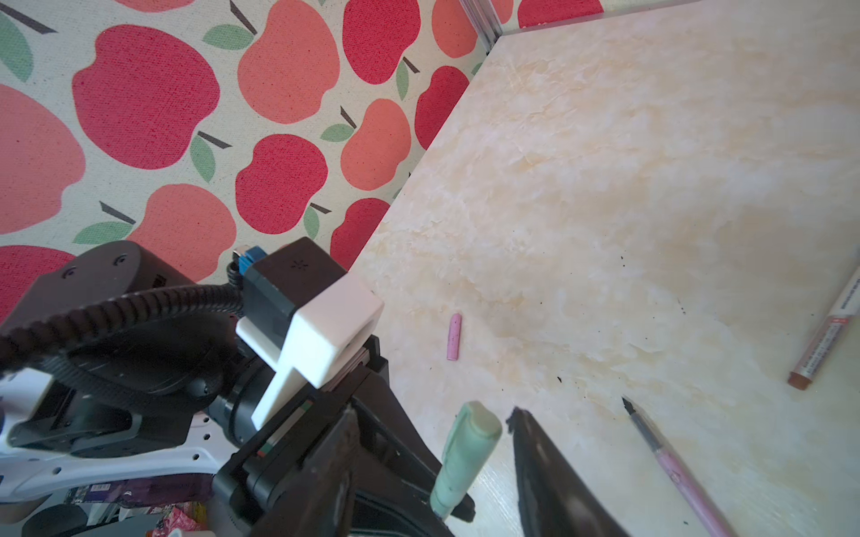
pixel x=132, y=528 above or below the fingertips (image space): below
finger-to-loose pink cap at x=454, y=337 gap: 12.4 in
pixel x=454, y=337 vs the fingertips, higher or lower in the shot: higher
